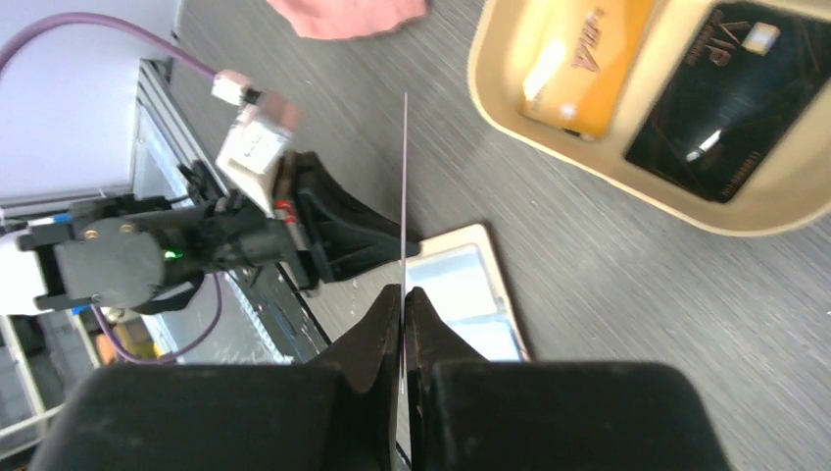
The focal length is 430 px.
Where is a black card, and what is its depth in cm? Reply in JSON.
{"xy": [752, 76], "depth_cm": 20.0}
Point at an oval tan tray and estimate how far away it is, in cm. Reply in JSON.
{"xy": [783, 198], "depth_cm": 20.2}
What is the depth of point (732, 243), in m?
0.23
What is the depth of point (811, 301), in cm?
21.1
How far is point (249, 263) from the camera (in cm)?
33.2
